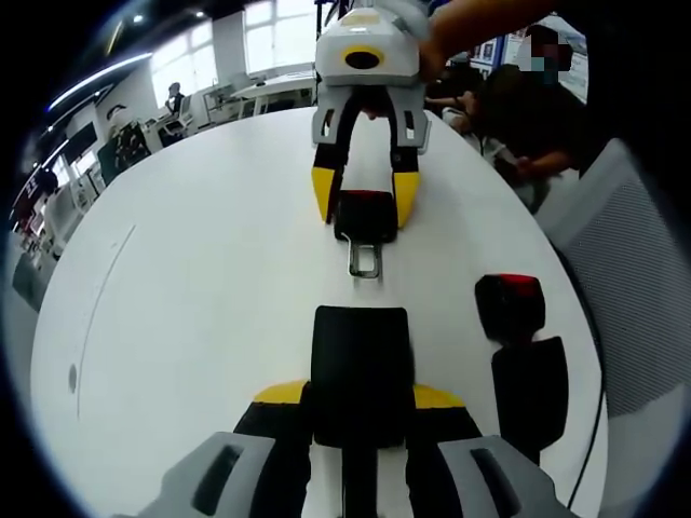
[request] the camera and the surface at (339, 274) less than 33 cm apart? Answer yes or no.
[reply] yes
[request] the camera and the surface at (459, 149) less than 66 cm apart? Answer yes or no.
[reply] yes
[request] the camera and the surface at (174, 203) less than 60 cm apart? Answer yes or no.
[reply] yes
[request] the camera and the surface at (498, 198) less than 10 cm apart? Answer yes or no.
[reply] no
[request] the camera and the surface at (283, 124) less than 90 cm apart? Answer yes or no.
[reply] yes
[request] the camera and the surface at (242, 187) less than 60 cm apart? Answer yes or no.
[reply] yes
